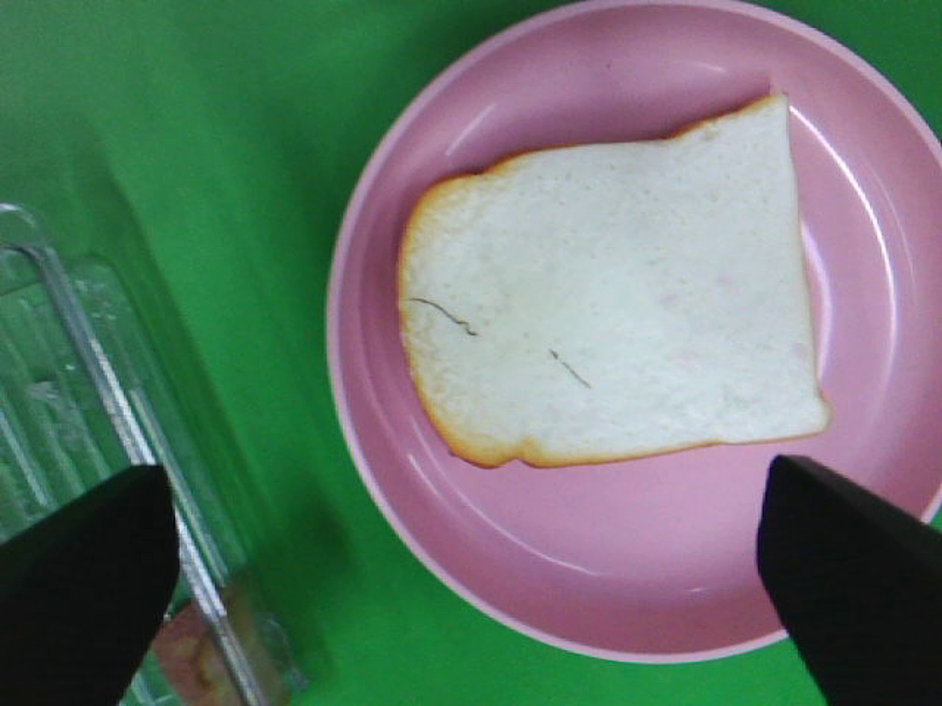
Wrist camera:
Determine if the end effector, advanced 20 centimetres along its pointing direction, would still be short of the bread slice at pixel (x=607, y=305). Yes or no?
no

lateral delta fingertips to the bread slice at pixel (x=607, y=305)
right 4.6 centimetres

